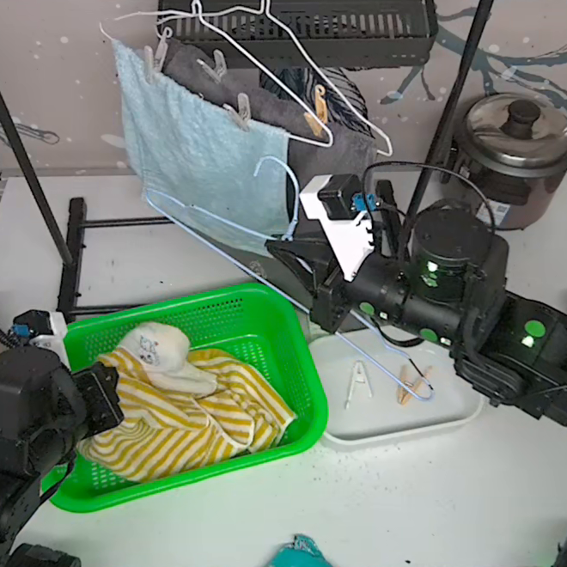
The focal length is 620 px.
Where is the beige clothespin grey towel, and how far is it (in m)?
(216, 73), 0.818 m
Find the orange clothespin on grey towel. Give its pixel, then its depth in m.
(319, 99), 0.744 m
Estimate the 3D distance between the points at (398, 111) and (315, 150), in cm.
48.6
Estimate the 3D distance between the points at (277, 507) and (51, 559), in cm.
30.1
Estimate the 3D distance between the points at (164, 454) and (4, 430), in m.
0.352
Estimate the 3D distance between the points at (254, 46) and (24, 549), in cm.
61.4
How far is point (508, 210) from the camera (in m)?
1.051
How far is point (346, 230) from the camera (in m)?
0.543
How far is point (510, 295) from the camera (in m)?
0.537
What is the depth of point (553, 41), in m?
1.071
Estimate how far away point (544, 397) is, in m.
0.480
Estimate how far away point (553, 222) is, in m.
1.130
